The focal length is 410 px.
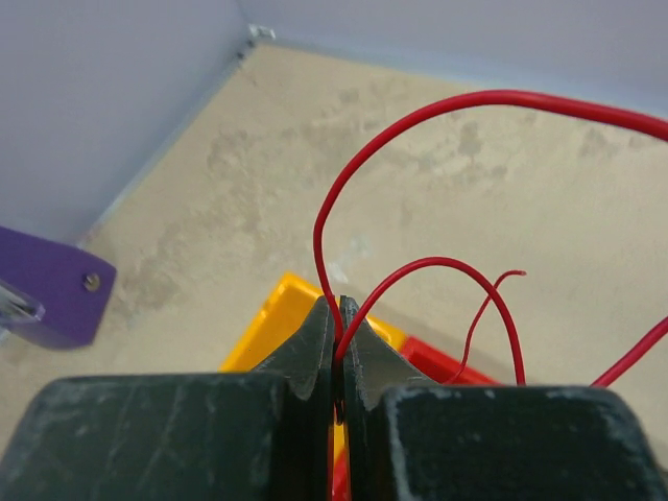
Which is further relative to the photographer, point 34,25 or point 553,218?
point 34,25

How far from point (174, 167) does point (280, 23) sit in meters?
0.293

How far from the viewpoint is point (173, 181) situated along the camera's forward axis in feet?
1.861

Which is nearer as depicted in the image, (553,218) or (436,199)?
(553,218)

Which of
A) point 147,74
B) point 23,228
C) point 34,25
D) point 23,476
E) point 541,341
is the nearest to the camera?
point 23,476

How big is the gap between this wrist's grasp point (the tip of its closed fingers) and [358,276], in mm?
277

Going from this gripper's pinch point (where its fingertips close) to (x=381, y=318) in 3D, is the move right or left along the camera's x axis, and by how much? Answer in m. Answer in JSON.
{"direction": "right", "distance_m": 0.039}

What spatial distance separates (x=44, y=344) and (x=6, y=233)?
15.2cm

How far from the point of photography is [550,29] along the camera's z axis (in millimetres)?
425

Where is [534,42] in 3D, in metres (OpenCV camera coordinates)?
(0.211, -0.235, 0.444)

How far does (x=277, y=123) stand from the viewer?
0.562m

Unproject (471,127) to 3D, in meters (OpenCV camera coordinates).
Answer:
(0.148, -0.149, 0.471)

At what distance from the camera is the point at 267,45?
655 millimetres

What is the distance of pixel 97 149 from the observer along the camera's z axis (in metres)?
0.585

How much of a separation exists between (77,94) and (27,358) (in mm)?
344

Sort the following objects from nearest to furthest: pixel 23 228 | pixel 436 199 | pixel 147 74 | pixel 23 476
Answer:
pixel 23 476 < pixel 436 199 < pixel 23 228 < pixel 147 74

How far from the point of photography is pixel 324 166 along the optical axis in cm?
50.5

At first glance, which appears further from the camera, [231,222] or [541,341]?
[231,222]

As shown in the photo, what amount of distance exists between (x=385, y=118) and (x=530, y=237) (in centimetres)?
23.3

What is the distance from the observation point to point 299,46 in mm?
635

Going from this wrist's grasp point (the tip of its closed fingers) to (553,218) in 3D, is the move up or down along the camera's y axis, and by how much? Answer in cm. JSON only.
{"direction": "up", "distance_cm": 5.5}

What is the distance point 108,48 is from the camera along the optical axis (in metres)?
0.545

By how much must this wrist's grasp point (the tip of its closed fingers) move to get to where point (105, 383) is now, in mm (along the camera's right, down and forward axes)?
(-18, -7, -116)

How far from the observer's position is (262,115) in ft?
1.898

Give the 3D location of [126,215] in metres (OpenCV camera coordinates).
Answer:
(-0.297, -0.057, 0.562)

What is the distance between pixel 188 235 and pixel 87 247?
162mm

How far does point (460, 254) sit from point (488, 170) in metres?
0.104
